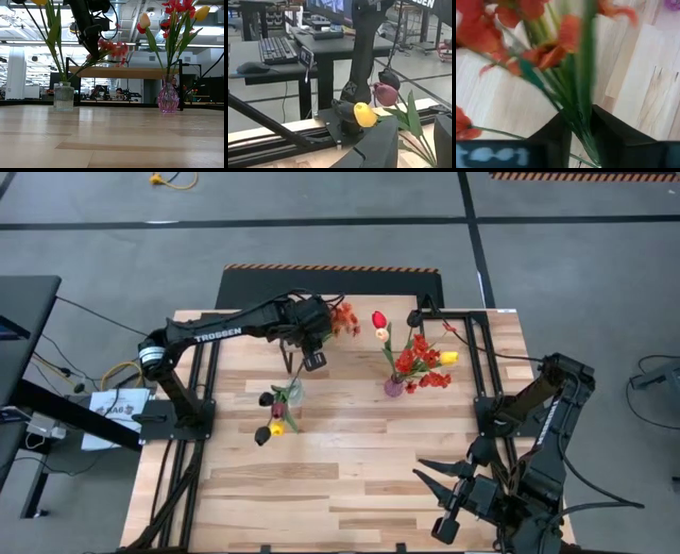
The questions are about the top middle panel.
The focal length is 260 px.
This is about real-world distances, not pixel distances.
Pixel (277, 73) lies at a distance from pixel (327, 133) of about 0.47 m.
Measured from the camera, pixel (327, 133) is 0.82 m away.
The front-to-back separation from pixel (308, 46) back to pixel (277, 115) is 1.42 m.
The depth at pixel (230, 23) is 3.93 m.
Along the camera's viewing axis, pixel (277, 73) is 1.18 m out.
